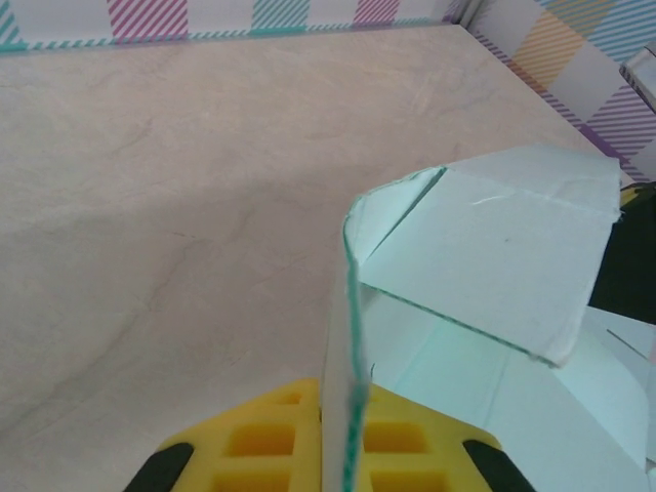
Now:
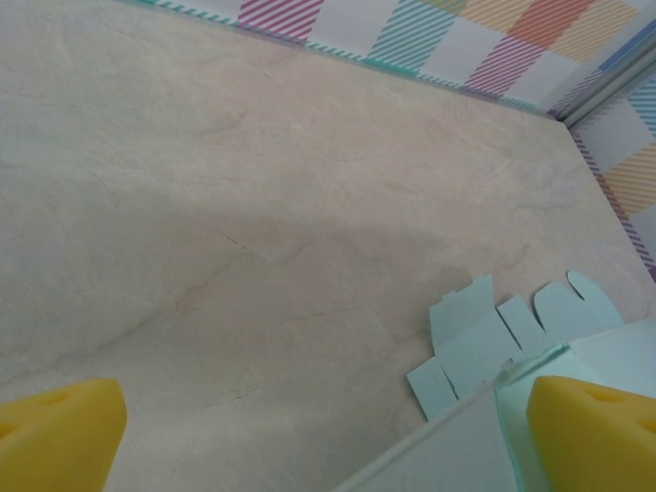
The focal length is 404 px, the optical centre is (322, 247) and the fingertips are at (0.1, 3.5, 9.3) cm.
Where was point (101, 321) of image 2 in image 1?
[84, 343]
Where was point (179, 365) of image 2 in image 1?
[169, 355]
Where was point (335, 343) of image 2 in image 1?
[306, 289]
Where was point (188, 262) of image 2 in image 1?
[145, 267]
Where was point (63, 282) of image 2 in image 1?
[36, 324]
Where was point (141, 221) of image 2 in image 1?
[89, 247]
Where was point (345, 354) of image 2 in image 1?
[318, 294]
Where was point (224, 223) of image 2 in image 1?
[167, 222]
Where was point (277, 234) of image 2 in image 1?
[219, 214]
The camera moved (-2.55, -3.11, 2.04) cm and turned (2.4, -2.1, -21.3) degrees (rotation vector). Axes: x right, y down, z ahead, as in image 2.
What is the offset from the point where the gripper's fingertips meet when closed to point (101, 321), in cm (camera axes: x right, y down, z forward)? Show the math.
Same point in image 1: (84, 343)
Lens distortion: small
Without the rotation = (84, 343) rotated by (-2.4, 2.1, 21.3) degrees = (81, 269)
Shift in y = 269 - 321 = -52 px
Pixels from centre = 269 - 247 = 22 px
Depth = (focal length * move down - pixels from centre * move ahead) / shift = (404 * (-3.11) - 22 * 2.04) / (-52) = (-1256.44 - 44.88) / (-52) = -1301.32 / (-52) = 25.0 cm
Right of the camera = (x - centre x) * depth / focal length = (101 - 322) * 25.0 / 404 = -13.7 cm
Down from the camera = (y - centre y) * depth / focal length = (321 - 247) * 25.0 / 404 = 4.6 cm
From the fingertips = (right, down, depth) - fingertips = (-13.7, 4.6, 25.0) - (0.1, 3.5, 9.3) = (-13.8, 1.1, 15.7) cm
Would closing now pinch that exact spot? no
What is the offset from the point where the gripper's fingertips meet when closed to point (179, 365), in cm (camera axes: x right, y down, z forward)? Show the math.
Same point in image 1: (169, 355)
Lens distortion: small
Without the rotation = (169, 355) rotated by (-2.4, 2.1, 21.3) degrees = (153, 311)
Shift in y = 311 - 365 = -54 px
Pixels from centre = 311 - 247 = 64 px
Depth = (focal length * move down - pixels from centre * move ahead) / shift = (404 * (-3.11) - 64 * 2.04) / (-54) = (-1256.44 - 130.56) / (-54) = -1387 / (-54) = 25.7 cm
Right of the camera = (x - centre x) * depth / focal length = (179 - 322) * 25.7 / 404 = -9.1 cm
Down from the camera = (y - centre y) * depth / focal length = (365 - 247) * 25.7 / 404 = 7.5 cm
From the fingertips = (right, down, depth) - fingertips = (-9.1, 7.5, 25.7) - (0.1, 3.5, 9.3) = (-9.2, 4.0, 16.4) cm
Would closing now pinch that exact spot? no
